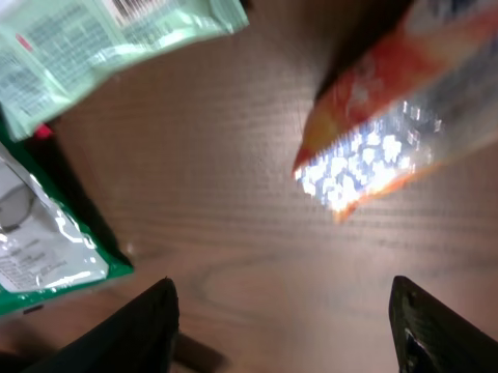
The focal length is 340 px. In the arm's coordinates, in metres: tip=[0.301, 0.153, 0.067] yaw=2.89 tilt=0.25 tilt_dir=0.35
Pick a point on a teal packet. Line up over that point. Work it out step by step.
Teal packet: at (45, 48)
Where the gripper would land: (314, 168)
Error right in the picture ≈ -0.108 m
Error up in the picture ≈ 0.054 m
Picture right, in the arm's axes = (cos(yaw), sin(yaw)) = (cos(2.89), sin(2.89)) = (-0.969, 0.249)
Picture up, in the arm's axes = (-sin(yaw), cos(yaw)) = (-0.249, -0.969)
Move = error right · picture right + error up · picture up = -0.108 · (-0.969, 0.249) + 0.054 · (-0.249, -0.969) = (0.091, -0.079) m
Goal = tip + move = (0.301, 0.153) + (0.091, -0.079) = (0.392, 0.074) m
Length of the move = √(0.091² + (-0.079)²) = 0.121 m
Already lined up (within 0.02 m)? 0.121 ≥ 0.02, so no
